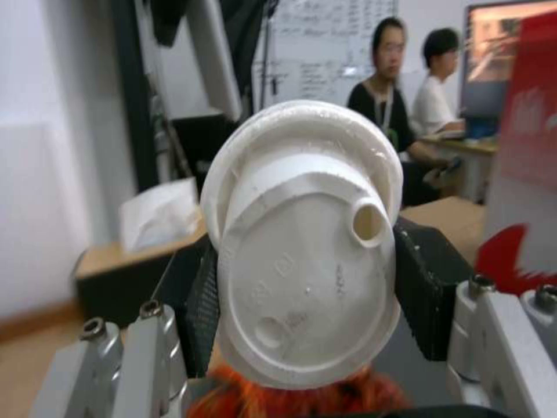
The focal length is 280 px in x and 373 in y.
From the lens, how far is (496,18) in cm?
135.5

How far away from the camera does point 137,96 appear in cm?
46.1
